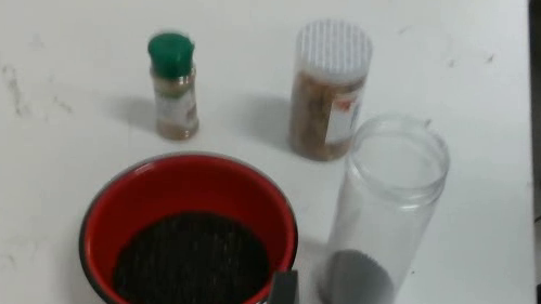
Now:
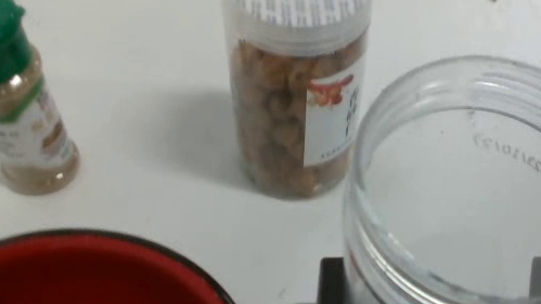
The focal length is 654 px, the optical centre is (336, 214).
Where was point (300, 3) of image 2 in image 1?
[335, 59]
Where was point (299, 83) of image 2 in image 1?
[329, 98]
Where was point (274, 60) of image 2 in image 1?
[317, 85]
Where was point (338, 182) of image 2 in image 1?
[343, 155]
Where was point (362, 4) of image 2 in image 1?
[365, 63]
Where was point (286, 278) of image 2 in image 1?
[307, 203]
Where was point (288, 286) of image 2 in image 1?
[308, 207]
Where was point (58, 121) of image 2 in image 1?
[194, 104]
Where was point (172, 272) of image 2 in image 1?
[256, 181]
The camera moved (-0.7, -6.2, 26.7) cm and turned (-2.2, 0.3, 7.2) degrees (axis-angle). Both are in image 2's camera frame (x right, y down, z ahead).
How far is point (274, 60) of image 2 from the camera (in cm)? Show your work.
In image 1: (317, 85)
Lens distortion: small
Corrected for the turn = (317, 85) rotated by (2.2, -0.3, -7.2) degrees = (296, 62)
Shift in x = 296 - 274 = 22 px
Pixels from centre = 296 - 336 = -40 px
Depth = (focal length · move right - pixels from centre · move ahead) / shift = (654 · (-0.7) - (-40) · 26.7) / 22 = (-457.8 - (-1068)) / 22 = 610.2 / 22 = 27.7 cm
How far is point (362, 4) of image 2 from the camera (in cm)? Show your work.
In image 1: (365, 63)
Lens distortion: small
Corrected for the turn = (365, 63) rotated by (2.2, -0.3, -7.2) degrees = (341, 34)
Shift in y = 34 - 4 = 30 px
Pixels from centre = 34 - 214 = -180 px
Depth = (focal length · move down - pixels from centre · move ahead) / shift = (654 · (-6.2) - (-180) · 26.7) / 30 = (-4054.8 - (-4806)) / 30 = 751.2 / 30 = 25.0 cm
